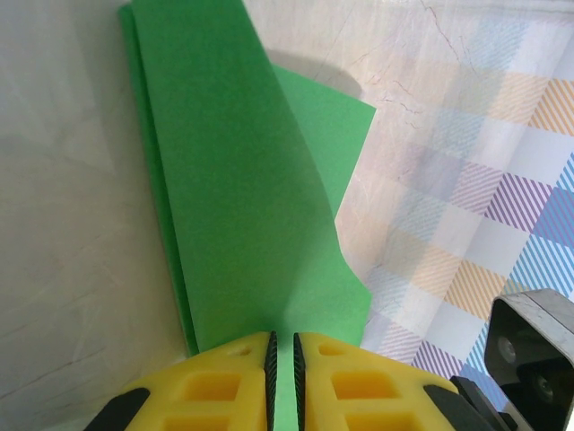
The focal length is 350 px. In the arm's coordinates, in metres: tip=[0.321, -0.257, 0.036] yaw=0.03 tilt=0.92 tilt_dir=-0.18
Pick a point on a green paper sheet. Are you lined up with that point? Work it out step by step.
Green paper sheet: pixel (247, 204)
Where the gripper would land if lowered vertically: (262, 335)
Gap right in the picture ≈ 0.003 m
Gap up in the picture ≈ 0.040 m
Picture right, in the arm's axes = (cos(yaw), sin(yaw)) = (cos(0.03), sin(0.03)) = (1.000, 0.030)
Picture up, in the arm's axes = (-sin(yaw), cos(yaw)) = (-0.030, 1.000)
Move = gap right × picture right + gap up × picture up = 0.003 × (1.000, 0.030) + 0.040 × (-0.030, 1.000) = (0.002, 0.040) m
New position = tip + move = (0.321, -0.257) + (0.002, 0.040) = (0.323, -0.217) m
Distance to move = √(0.002² + 0.040²) = 0.040 m
Lined up (within 0.02 m)? 0.040 ≥ 0.02, so no
